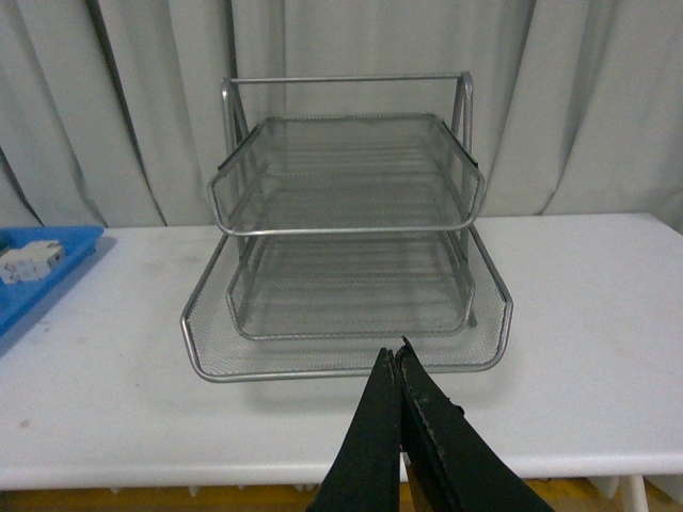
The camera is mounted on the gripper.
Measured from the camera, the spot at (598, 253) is 64.3 centimeters away.
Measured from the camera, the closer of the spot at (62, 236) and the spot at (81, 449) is the spot at (81, 449).
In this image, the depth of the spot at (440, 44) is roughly 59.4 centimeters.
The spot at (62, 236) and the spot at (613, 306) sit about 83.0 centimeters from each other.
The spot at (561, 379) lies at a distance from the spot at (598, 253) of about 29.3 centimeters.
